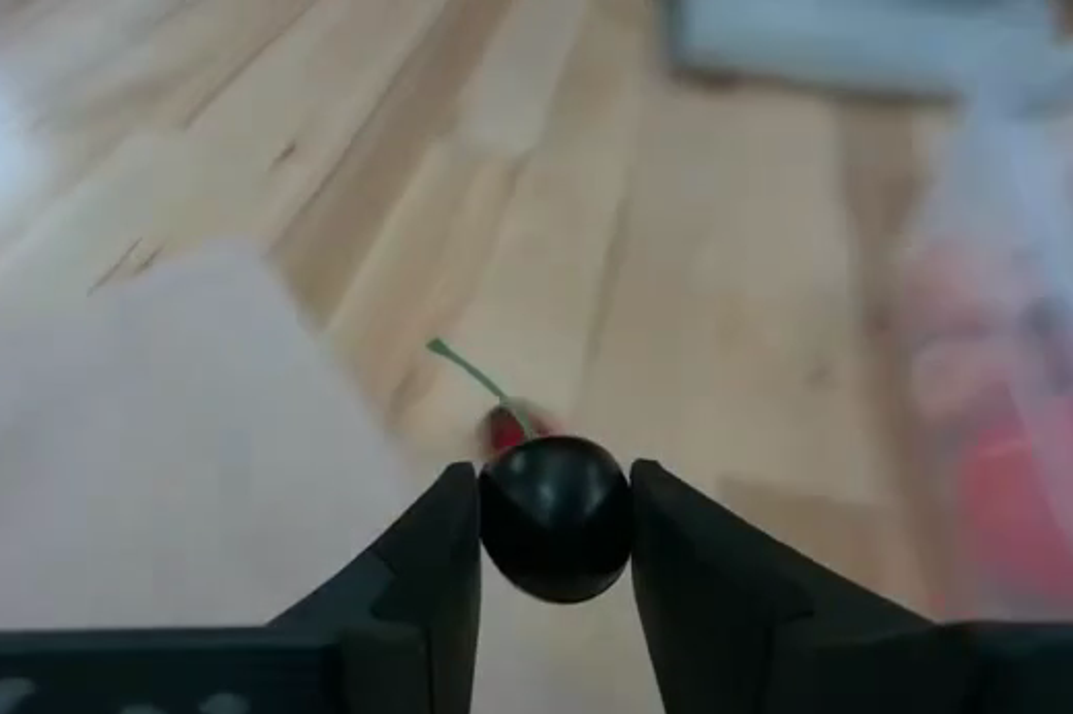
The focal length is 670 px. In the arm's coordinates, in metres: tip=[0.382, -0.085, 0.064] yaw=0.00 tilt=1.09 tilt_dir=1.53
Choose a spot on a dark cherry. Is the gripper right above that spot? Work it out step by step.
Dark cherry: at (549, 518)
Going straight down, the gripper lands at: (551, 494)
Gap right in the picture ≈ -0.002 m
Gap up in the picture ≈ -0.010 m
Picture right, in the arm's axes = (cos(yaw), sin(yaw)) = (cos(0.00), sin(0.00)) = (1.000, 0.000)
Picture up, in the arm's axes = (-sin(yaw), cos(yaw)) = (0.000, 1.000)
Move = gap right × picture right + gap up × picture up = -0.002 × (1.000, 0.000) + (-0.010) × (0.000, 1.000) = (-0.002, -0.010) m
Target = tip + move = (0.382, -0.085) + (-0.002, -0.010) = (0.380, -0.095) m
Length of the move = √((-0.002)² + (-0.010)²) = 0.010 m
Lined up (within 0.02 m)? 0.010 < 0.02, so yes
